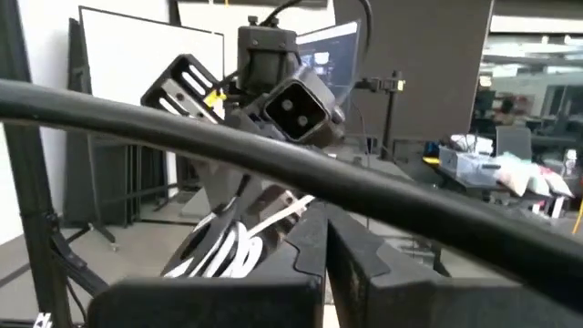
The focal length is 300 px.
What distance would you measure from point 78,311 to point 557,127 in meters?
4.219

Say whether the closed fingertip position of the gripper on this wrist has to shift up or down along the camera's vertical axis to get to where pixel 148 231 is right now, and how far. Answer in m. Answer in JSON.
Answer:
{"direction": "down", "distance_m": 0.564}

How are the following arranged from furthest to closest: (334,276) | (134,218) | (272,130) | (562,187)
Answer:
(134,218) > (562,187) > (272,130) > (334,276)

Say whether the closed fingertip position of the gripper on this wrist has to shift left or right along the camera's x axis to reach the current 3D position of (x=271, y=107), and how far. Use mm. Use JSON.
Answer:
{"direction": "left", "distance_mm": 32}

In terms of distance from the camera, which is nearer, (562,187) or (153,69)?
(562,187)

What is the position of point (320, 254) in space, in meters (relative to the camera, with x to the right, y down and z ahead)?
(0.005, 0.021, 0.068)

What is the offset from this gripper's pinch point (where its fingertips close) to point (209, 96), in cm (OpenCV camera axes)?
(-8.3, -7.5, 13.3)

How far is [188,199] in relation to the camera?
3.274 metres

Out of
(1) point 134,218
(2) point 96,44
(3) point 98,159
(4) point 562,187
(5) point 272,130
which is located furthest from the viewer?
(1) point 134,218

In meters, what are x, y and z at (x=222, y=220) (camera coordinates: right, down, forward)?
(-0.042, 0.031, 0.165)

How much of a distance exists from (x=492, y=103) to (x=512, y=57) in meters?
0.490

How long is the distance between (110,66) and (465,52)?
3.099 meters

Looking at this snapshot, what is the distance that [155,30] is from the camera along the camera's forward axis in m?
2.380

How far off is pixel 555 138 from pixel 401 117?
1.731 metres

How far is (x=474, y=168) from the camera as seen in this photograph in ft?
6.271

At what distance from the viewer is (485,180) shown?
1.884m

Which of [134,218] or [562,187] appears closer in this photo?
[562,187]

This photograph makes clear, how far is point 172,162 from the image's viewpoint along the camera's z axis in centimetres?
307.0

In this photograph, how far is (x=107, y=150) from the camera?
7.722 feet

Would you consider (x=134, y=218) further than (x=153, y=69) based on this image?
Yes

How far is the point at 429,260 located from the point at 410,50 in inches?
75.68

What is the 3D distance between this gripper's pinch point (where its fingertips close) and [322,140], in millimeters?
154

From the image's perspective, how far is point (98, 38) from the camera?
209.9 cm

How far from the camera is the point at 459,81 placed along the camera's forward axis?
2.859m

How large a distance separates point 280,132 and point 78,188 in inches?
107.00

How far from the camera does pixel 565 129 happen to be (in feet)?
10.355

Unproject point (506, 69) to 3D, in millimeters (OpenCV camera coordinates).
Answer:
(2250, -1020, 3133)
